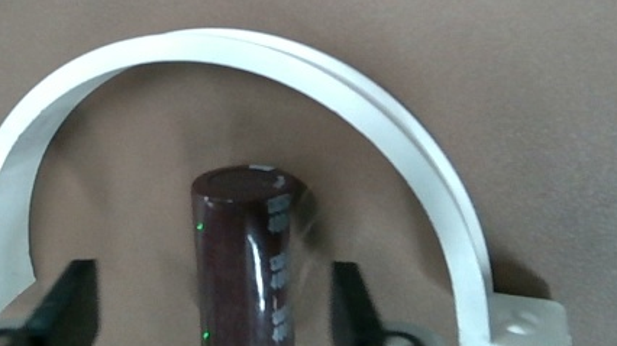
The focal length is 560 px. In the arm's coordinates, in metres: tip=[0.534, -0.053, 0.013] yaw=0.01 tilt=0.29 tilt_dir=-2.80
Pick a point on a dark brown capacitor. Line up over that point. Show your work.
Dark brown capacitor: at (248, 277)
Where the gripper would land: (212, 305)
Offset right in the image ≈ 0.015 m
Offset up in the image ≈ 0.017 m
Image right, in the arm's axes = (cos(yaw), sin(yaw)) = (cos(0.01), sin(0.01)) = (1.000, 0.010)
Image up, in the arm's axes = (-sin(yaw), cos(yaw)) = (-0.010, 1.000)
Move = offset right · image right + offset up · image up = 0.015 · (1.000, 0.010) + 0.017 · (-0.010, 1.000) = (0.015, 0.017) m
New position = tip + move = (0.534, -0.053) + (0.015, 0.017) = (0.549, -0.036) m
Length of the move = √(0.015² + 0.017²) = 0.023 m
Lined up before the move (within 0.02 m)? 0.023 ≥ 0.02, so no
